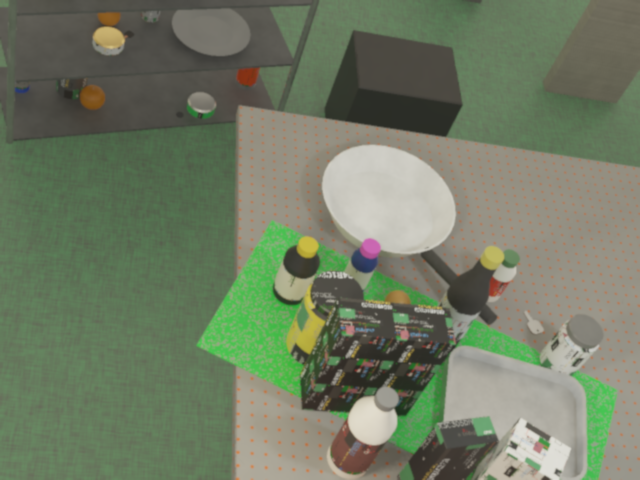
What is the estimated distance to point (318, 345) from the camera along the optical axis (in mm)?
1404

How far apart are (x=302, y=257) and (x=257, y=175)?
0.278 metres

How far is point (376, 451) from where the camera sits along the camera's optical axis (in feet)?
4.444

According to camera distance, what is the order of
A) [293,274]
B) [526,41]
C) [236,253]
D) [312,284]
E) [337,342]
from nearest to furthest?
1. [337,342]
2. [312,284]
3. [293,274]
4. [236,253]
5. [526,41]

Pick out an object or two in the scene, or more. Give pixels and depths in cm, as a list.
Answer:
- box [451,450]: 129.3 cm

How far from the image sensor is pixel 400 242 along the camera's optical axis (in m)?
1.707

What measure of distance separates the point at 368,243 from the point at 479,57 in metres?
2.167

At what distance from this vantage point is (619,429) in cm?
159.1

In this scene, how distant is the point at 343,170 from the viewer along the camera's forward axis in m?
1.756

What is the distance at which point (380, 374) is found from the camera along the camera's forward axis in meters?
1.391

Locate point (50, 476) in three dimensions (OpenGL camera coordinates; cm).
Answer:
(-60.5, -53.1, -222.6)

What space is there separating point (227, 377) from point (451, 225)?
0.986 m

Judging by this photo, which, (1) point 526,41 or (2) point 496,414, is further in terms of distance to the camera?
(1) point 526,41

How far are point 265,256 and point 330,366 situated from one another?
0.309 meters

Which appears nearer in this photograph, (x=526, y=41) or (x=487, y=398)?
(x=487, y=398)

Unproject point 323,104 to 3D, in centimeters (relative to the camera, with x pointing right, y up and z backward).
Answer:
(1.1, 43.6, -319.1)

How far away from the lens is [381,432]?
131.4 cm

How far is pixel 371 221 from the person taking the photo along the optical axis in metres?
1.719
